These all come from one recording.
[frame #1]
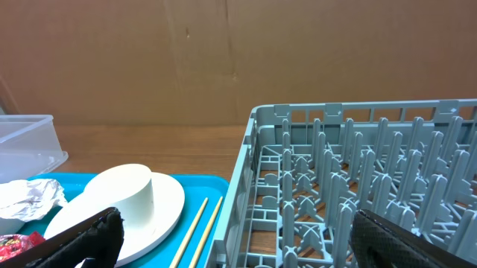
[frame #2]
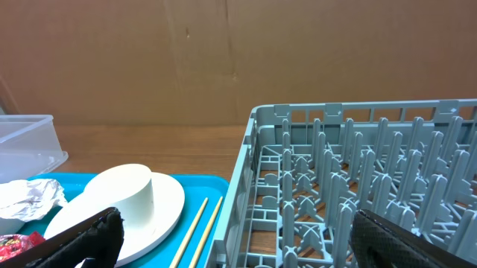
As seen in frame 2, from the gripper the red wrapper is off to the left.
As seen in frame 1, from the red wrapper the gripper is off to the right.
